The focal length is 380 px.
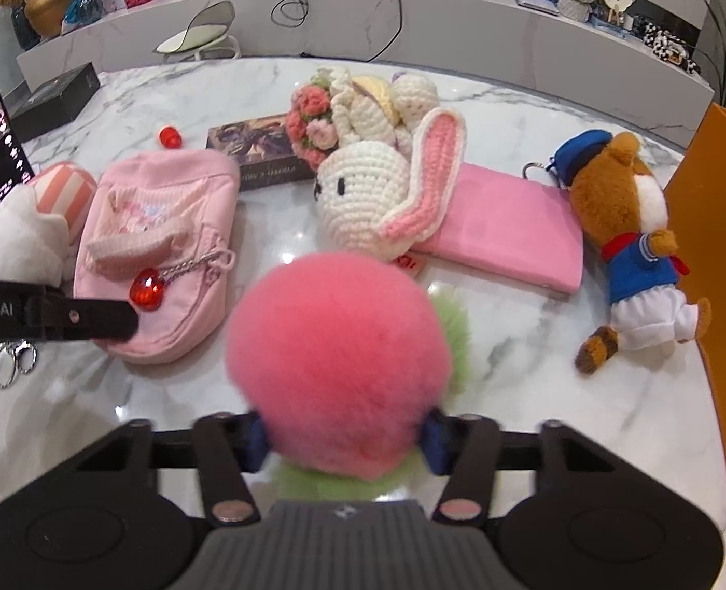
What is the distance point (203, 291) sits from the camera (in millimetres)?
175

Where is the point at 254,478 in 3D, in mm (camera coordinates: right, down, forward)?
(-46, 79, 150)

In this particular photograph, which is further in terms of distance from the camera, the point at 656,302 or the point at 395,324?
the point at 656,302

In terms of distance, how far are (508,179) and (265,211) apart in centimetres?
15.3

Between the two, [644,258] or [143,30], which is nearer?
[644,258]

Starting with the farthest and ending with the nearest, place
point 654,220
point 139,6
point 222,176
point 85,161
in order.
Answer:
point 139,6, point 85,161, point 222,176, point 654,220

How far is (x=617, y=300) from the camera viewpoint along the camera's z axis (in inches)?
6.74

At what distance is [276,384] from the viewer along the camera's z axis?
11.5cm

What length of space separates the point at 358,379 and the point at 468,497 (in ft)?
0.16

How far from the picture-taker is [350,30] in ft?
3.75

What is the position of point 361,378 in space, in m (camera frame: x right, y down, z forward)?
(0.000, 0.023, 0.104)

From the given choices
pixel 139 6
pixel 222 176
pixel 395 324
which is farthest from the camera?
pixel 139 6

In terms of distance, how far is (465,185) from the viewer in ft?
0.71

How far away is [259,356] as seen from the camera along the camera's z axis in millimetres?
119

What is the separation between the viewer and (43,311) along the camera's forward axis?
9.1cm

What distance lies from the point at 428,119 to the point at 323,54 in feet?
4.45

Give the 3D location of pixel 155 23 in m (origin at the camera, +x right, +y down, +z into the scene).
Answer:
(-0.860, -1.170, 1.171)

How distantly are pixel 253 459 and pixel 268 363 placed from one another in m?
0.03

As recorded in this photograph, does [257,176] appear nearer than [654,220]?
No

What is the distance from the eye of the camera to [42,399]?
0.16m

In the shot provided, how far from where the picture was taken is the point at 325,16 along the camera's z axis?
110.6 centimetres

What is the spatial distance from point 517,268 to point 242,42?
1.53m

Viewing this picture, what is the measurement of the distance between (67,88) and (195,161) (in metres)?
0.34
